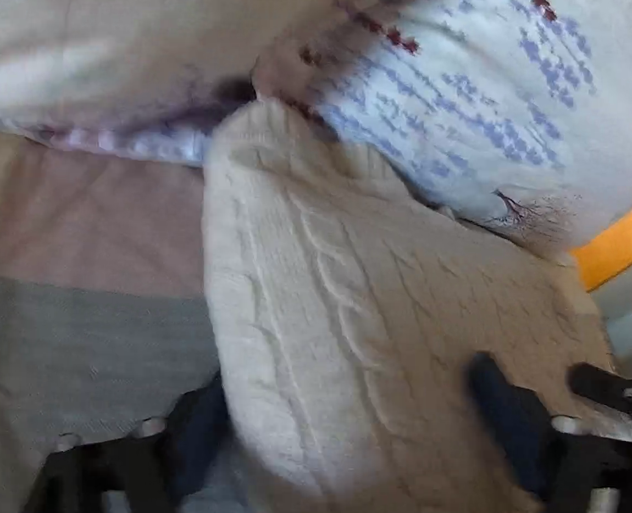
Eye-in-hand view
the point at (x=528, y=38) distance to camera = 6 in
sensor-to-point at (x=355, y=81) distance = 7 in
shallower of the point at (x=237, y=389) and the point at (x=280, y=31) = The point at (x=237, y=389)
straight-line distance the point at (x=237, y=389) to the point at (x=301, y=17) = 6 in
nearer of the point at (x=301, y=17) and the point at (x=371, y=71) = The point at (x=301, y=17)
distance from camera to the point at (x=316, y=21) = 6 in
